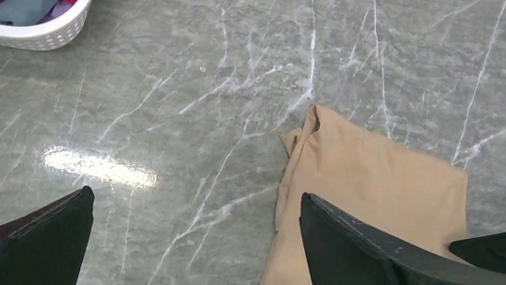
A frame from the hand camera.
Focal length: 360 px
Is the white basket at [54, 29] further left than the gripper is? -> Yes.
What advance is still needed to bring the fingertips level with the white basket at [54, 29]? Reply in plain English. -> In the gripper's forward direction, the gap from the tips to the white basket at [54, 29] measures 9 in.
